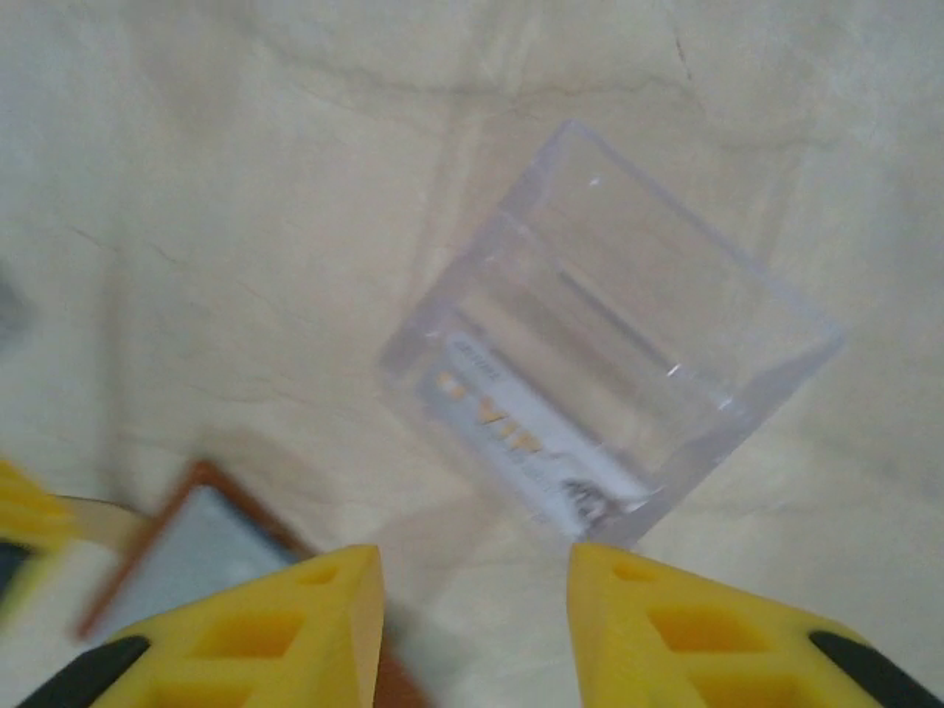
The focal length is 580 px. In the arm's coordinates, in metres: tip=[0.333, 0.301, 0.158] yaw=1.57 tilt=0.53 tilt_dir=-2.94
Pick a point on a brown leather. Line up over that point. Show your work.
Brown leather: pixel (394, 677)
Going straight down, the gripper lands at: (513, 469)
Gap right in the image ≈ -0.047 m
Gap up in the image ≈ -0.079 m
Image right, in the arm's axes = (cos(yaw), sin(yaw)) = (cos(1.57), sin(1.57)) = (0.001, 1.000)
Image up, in the arm's axes = (-sin(yaw), cos(yaw)) = (-1.000, 0.001)
Move = gap right * image right + gap up * image up = -0.047 * (0.001, 1.000) + (-0.079) * (-1.000, 0.001) = (0.079, -0.047) m
New position = tip + move = (0.333, 0.301) + (0.079, -0.047) = (0.412, 0.254) m
Distance to move = sqrt(0.079^2 + (-0.047)^2) = 0.092 m
Lined up to begin with (within 0.02 m)? 0.092 >= 0.02, so no
